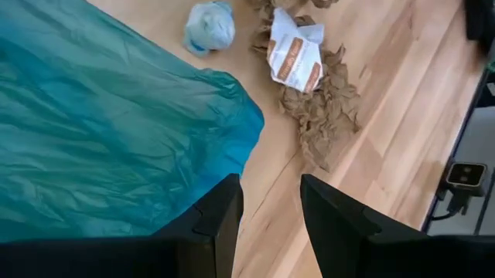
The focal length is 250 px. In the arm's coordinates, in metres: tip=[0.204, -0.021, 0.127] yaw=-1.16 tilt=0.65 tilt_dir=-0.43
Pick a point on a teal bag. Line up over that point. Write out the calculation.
Teal bag: at (131, 127)
Spot straight below the gripper: (204, 174)
Error right in the image: about -0.051 m
Error up in the image: about 0.033 m
Image right, in the arm's axes = (cos(yaw), sin(yaw)) = (cos(-1.16), sin(-1.16)) = (0.399, -0.917)
Image up, in the arm's axes = (-sin(yaw), cos(yaw)) = (0.917, 0.399)
Move = error right * image right + error up * image up = -0.051 * (0.399, -0.917) + 0.033 * (0.917, 0.399) = (0.010, 0.060) m
New position = tip + move = (0.204, -0.021) + (0.010, 0.060) = (0.214, 0.039) m
Distance to move = sqrt(0.010^2 + 0.060^2) = 0.061 m
Lined up before moving (within 0.02 m)? 0.061 >= 0.02, so no
